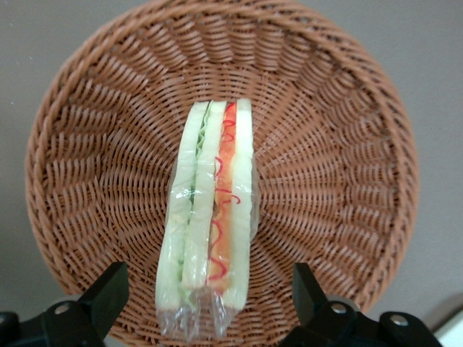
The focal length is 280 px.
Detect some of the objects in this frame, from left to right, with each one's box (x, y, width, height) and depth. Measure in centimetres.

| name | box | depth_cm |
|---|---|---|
| brown wicker basket | [26, 0, 392, 346] | 24.3 |
| wrapped sandwich | [156, 99, 102, 241] | 14.7 |

